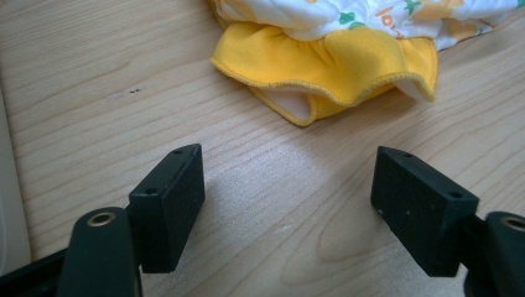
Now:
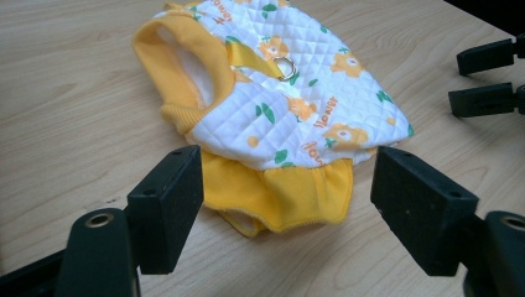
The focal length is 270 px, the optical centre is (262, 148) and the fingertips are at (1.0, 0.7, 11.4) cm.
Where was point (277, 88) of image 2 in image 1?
out of view
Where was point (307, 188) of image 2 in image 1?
[387, 44]
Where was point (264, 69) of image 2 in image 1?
out of view
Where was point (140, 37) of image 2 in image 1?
out of view
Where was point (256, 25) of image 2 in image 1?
out of view
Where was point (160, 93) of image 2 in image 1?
out of view
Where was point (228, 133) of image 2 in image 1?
out of view
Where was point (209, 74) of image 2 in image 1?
out of view
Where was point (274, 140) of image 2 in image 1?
[336, 1]
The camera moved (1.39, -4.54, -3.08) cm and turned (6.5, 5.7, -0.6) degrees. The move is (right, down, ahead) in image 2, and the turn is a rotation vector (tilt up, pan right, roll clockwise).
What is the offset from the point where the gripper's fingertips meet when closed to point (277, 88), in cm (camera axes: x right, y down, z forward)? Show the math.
Same point in image 1: out of view, so can't triangulate
Depth: about 20.9 cm
Right of the camera = (x - centre x) * depth / focal length = (277 - 262) * 20.9 / 270 = 1.2 cm
Down from the camera = (y - centre y) * depth / focal length = (88 - 148) * 20.9 / 270 = -4.6 cm
From the fingertips = (right, down, depth) - fingertips = (1.2, -4.6, 20.9) - (1.0, 0.7, 11.4) = (0.2, -5.3, 9.5) cm
Would closing now pinch that exact spot? no
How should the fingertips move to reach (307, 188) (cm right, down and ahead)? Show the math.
Same point in image 1: (387, 44)
Lens distortion: small
With the camera's turn undone = (387, 44) rotated by (-6.5, -5.7, 0.6) degrees = (353, 82)
Disparity in y = 82 - 188 = -106 px
Pixels from centre = 82 - 148 = -66 px
Depth = (focal length * move down - pixels from centre * move ahead) / disparity = (270 * (-4.54) - (-66) * (-3.08)) / (-106) = (-1225.8 - 203.28) / (-106) = -1429.08 / (-106) = 13.5 cm
Right of the camera = (x - centre x) * depth / focal length = (307 - 262) * 13.5 / 270 = 2.2 cm
Down from the camera = (y - centre y) * depth / focal length = (188 - 148) * 13.5 / 270 = 2.0 cm
From the fingertips = (right, down, depth) - fingertips = (2.2, 2.0, 13.5) - (1.0, 0.7, 11.4) = (1.2, 1.3, 2.1) cm
Would closing now pinch that exact spot? no
